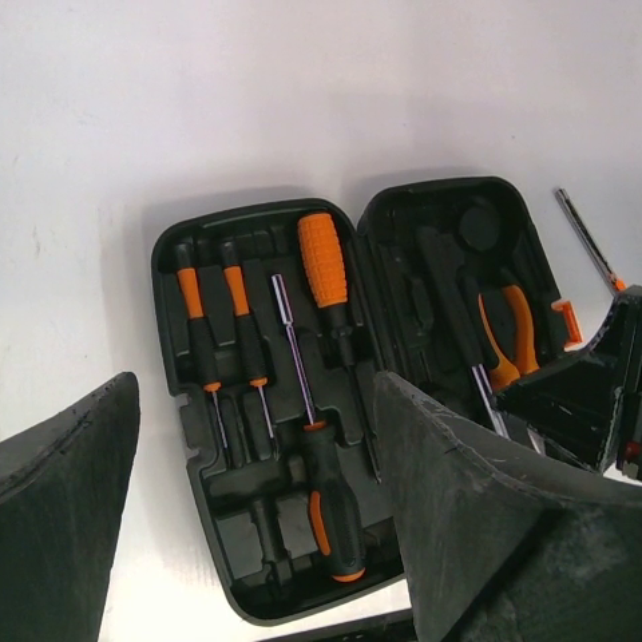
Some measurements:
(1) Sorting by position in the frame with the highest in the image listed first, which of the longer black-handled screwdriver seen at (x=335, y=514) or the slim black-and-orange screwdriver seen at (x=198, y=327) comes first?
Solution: the slim black-and-orange screwdriver
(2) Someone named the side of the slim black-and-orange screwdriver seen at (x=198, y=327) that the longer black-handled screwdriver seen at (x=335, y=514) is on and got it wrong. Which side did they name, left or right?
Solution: left
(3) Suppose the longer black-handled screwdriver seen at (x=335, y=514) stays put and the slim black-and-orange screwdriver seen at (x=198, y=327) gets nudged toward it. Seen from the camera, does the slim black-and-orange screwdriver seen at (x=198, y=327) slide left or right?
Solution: right
